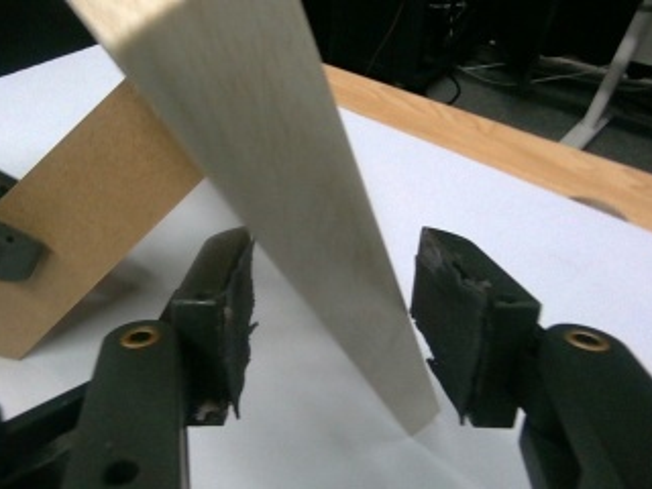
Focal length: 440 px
Is it the case that the point at 559,196 lies farther from the camera than the point at 204,394?
A) Yes
B) No
Answer: A
Is it the case that the point at 571,251 lies farther from the camera than the point at 467,288?
A) No
B) Yes
Answer: B
Is it the case that the point at 5,200 lies farther from the camera than the point at 650,288?
A) No
B) Yes
Answer: A
Distance of the point at 45,392 relative to the point at 650,288?
A) 0.33 meters
B) 0.17 meters
Answer: A
Tell me how far into the scene the point at 45,392 sits, measured from the camera.
A) 0.07 meters
B) 0.12 meters
C) 0.21 meters
Answer: C
Calculate the distance from the point at 571,251 to the point at 5,200.
A) 0.83 meters
B) 0.30 meters
C) 0.18 meters
D) 0.50 meters
Answer: B
